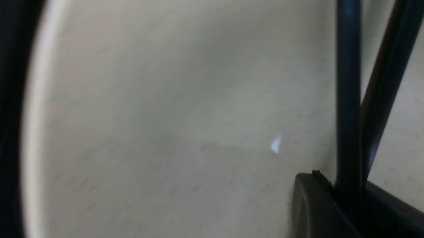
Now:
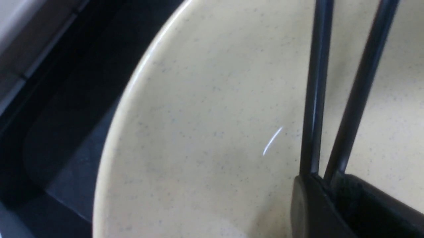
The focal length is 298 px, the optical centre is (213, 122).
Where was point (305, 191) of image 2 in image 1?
on the gripper
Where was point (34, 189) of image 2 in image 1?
out of view
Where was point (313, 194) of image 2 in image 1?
on the gripper
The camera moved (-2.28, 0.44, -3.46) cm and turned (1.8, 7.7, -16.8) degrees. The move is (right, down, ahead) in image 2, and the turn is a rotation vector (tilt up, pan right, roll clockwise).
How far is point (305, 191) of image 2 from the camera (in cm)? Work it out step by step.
Match in image 1: it moves with the camera, so can't triangulate
Estimated depth ≈ 10.8 cm
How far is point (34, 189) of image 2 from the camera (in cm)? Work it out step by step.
Match in image 1: out of view, so can't triangulate
Estimated depth ≈ 16.8 cm
